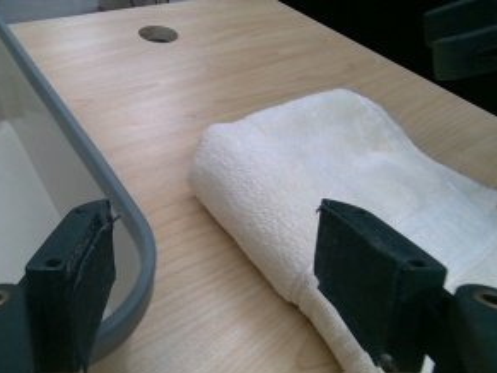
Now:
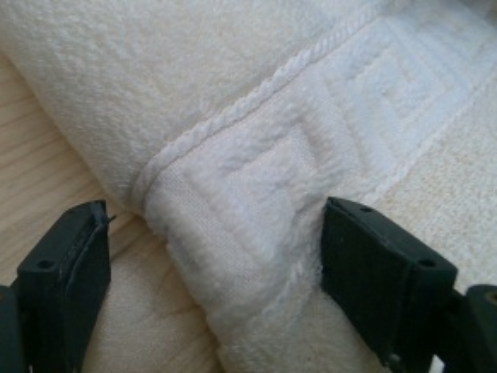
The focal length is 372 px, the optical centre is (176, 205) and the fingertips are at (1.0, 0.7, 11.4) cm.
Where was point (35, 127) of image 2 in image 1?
[226, 259]
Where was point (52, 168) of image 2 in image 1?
[237, 282]
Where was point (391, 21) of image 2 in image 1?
[426, 213]
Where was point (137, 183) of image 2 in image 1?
[296, 284]
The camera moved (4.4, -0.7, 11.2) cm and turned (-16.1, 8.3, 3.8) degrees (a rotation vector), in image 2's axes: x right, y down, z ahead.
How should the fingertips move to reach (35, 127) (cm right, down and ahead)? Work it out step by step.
In image 1: (226, 259)
Lens distortion: small
With the camera's turn undone = (226, 259) rotated by (16.1, -8.3, -3.8) degrees = (171, 152)
Parallax in x = 171 - 35 = 136 px
Pixels from centre = 171 - 176 = -5 px
Depth = (focal length * move right - pixels from centre * move ahead) / parallax = (372 * 4.4 - (-5) * 11.2) / 136 = (1636.8 - (-56)) / 136 = 1692.8 / 136 = 12.4 cm
Right of the camera = (x - centre x) * depth / focal length = (35 - 176) * 12.4 / 372 = -4.7 cm
Down from the camera = (y - centre y) * depth / focal length = (127 - 205) * 12.4 / 372 = -2.6 cm
Offset = (right, down, depth) - fingertips = (-4.7, -2.6, 12.4) - (1.0, 0.7, 11.4) = (-5.7, -3.3, 1.0) cm
Between the fingers? no
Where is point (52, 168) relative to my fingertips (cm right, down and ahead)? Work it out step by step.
In image 1: (237, 282)
Lens distortion: small
With the camera's turn undone = (237, 282) rotated by (16.1, -8.3, -3.8) degrees = (183, 174)
Parallax in x = 183 - 52 = 131 px
Pixels from centre = 183 - 176 = 7 px
Depth = (focal length * move right - pixels from centre * move ahead) / parallax = (372 * 4.4 - 7 * 11.2) / 131 = (1636.8 - 78.4) / 131 = 1558.4 / 131 = 11.9 cm
Right of the camera = (x - centre x) * depth / focal length = (52 - 176) * 11.9 / 372 = -4.0 cm
Down from the camera = (y - centre y) * depth / focal length = (168 - 205) * 11.9 / 372 = -1.2 cm
Offset = (right, down, depth) - fingertips = (-4.0, -1.2, 11.9) - (1.0, 0.7, 11.4) = (-5.0, -1.9, 0.5) cm
Between the fingers? maybe
